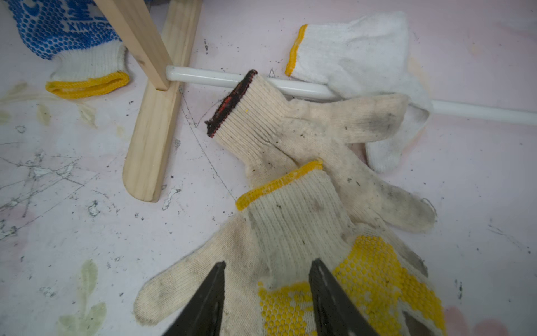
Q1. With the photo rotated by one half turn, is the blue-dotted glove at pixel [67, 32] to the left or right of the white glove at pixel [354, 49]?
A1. right

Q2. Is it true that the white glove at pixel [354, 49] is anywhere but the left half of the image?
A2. yes

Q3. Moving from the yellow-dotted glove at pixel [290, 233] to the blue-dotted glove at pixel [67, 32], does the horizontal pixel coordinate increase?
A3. no

